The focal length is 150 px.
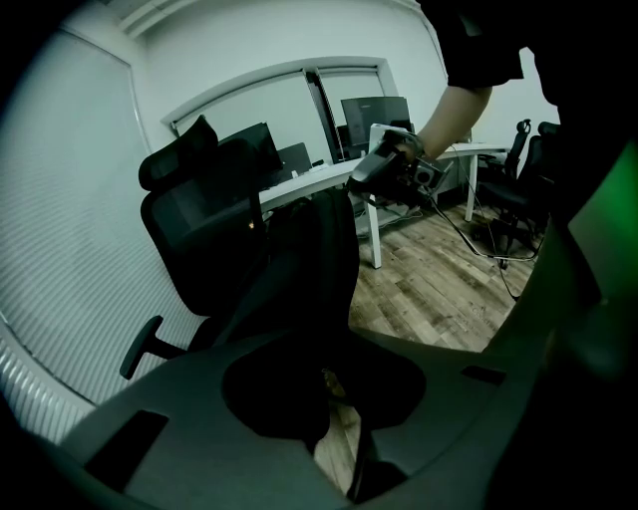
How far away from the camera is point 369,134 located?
1038 mm

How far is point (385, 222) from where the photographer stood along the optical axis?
1.70 m

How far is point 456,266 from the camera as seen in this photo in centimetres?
90.9

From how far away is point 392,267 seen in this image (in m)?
1.15

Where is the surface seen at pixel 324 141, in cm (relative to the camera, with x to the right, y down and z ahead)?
(5.8, -114.0, 133.3)

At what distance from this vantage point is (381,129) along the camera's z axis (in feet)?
0.65

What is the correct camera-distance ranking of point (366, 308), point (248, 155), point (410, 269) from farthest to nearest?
1. point (410, 269)
2. point (366, 308)
3. point (248, 155)

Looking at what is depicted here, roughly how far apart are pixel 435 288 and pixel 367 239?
2.878 ft

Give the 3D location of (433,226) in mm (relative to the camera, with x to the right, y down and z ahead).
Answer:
(1232, -290, 1388)

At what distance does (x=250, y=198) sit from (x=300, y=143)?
3.267 ft

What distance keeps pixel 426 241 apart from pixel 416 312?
2.574 ft

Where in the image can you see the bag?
(320, 248)

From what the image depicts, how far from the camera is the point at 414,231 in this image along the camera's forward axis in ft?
4.68

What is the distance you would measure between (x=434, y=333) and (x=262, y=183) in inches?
62.79

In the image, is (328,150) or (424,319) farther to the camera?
(328,150)

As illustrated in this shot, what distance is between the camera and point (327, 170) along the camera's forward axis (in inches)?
38.96

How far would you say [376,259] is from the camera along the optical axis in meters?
1.16
